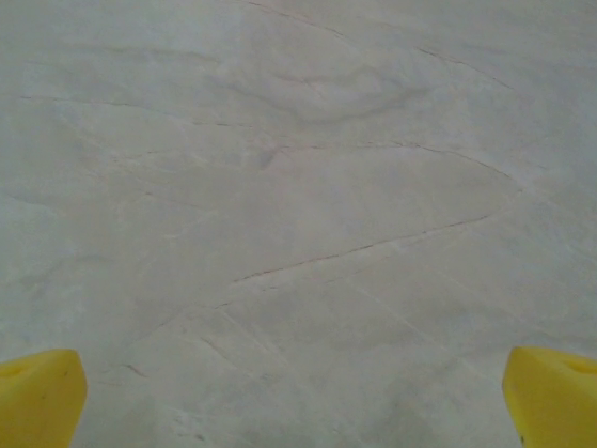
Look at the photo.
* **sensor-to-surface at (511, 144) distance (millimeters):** 180
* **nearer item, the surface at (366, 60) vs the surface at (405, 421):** surface at (405, 421)
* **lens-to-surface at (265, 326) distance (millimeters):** 134
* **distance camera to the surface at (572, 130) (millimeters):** 187
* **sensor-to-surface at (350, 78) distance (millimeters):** 194
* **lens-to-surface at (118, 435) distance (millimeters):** 116
